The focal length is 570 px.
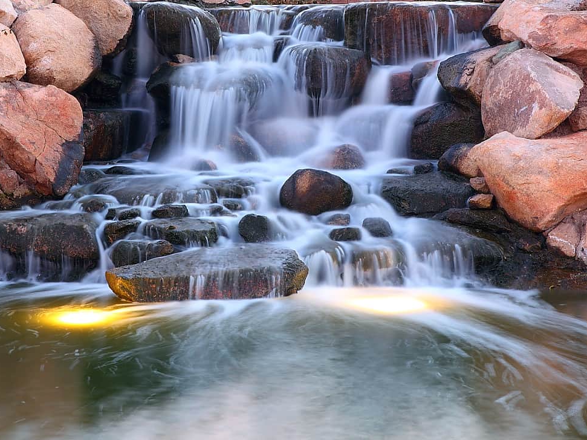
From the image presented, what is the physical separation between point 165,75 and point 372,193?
430 cm

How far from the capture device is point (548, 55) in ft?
23.5

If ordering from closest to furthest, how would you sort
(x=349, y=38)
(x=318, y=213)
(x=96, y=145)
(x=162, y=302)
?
(x=162, y=302), (x=318, y=213), (x=96, y=145), (x=349, y=38)

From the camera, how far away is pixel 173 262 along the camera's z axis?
17.6ft

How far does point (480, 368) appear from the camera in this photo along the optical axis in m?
3.73

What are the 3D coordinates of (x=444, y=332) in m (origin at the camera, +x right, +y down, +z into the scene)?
(1.19, 0.88, 4.47)

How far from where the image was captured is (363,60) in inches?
394

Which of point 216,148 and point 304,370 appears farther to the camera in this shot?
point 216,148

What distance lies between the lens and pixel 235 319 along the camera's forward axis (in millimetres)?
4683

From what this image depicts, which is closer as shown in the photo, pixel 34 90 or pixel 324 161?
pixel 34 90

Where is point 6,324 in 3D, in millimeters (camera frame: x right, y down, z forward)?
(-2271, 825, 4485)

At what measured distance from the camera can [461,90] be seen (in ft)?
27.2

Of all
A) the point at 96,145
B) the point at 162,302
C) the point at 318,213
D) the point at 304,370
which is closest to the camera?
the point at 304,370

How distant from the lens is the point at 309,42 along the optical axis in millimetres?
10993

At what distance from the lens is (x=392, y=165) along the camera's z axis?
8651 millimetres

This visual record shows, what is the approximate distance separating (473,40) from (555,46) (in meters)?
3.61

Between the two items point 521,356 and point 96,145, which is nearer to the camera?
point 521,356

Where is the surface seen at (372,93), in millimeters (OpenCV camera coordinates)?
(1398, -2242, 10096)

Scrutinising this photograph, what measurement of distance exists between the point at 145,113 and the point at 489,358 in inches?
302

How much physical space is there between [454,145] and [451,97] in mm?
1449

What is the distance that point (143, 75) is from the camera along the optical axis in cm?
1024

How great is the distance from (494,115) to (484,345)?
4.18 metres

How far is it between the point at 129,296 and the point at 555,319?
371cm
